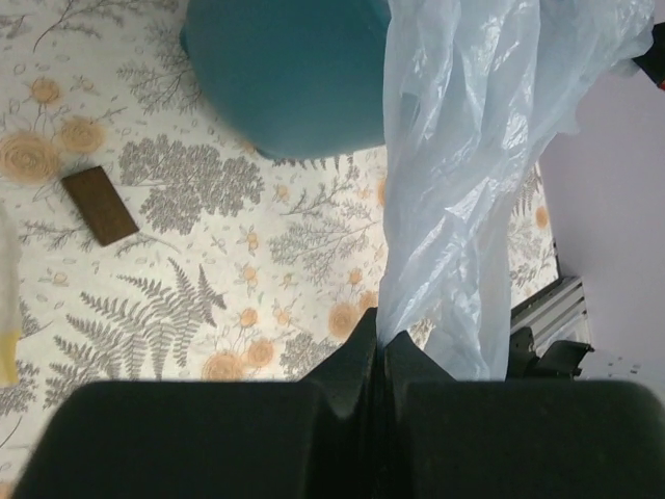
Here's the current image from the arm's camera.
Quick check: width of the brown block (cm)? 3.0
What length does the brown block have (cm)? 5.8
